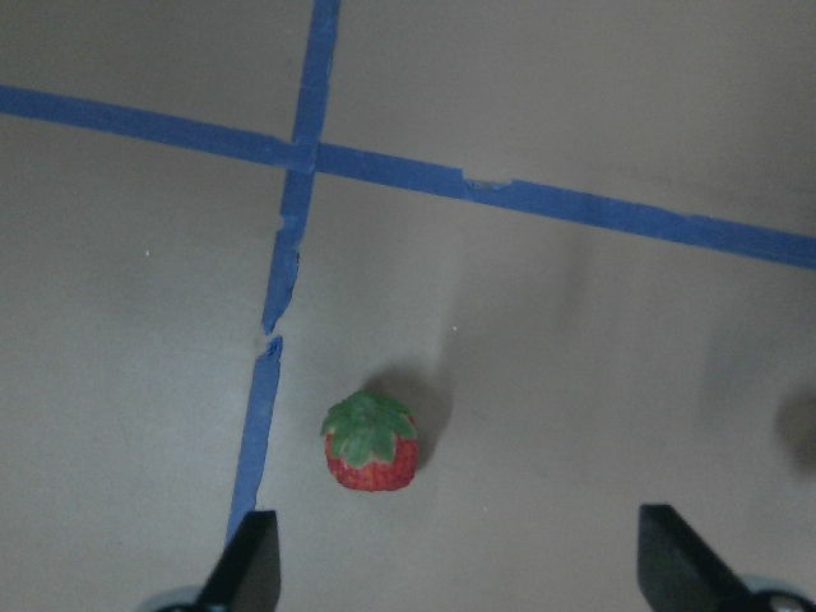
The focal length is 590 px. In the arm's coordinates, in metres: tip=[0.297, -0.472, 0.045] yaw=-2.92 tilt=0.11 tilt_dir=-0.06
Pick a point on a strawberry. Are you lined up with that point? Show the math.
Strawberry: at (370, 430)
Spot straight below the gripper: (460, 459)
Gap right in the image ≈ -0.028 m
Gap up in the image ≈ 0.019 m
Image right, in the arm's axes = (cos(yaw), sin(yaw)) = (cos(-2.92), sin(-2.92)) = (-0.976, -0.220)
Image up, in the arm's axes = (-sin(yaw), cos(yaw)) = (0.220, -0.976)
Move = gap right * image right + gap up * image up = -0.028 * (-0.976, -0.220) + 0.019 * (0.220, -0.976) = (0.032, -0.012) m
Target = tip + move = (0.297, -0.472) + (0.032, -0.012) = (0.329, -0.484) m
Length of the move = sqrt(0.032^2 + (-0.012)^2) = 0.034 m
Lined up (within 0.02 m)? 0.034 >= 0.02, so no
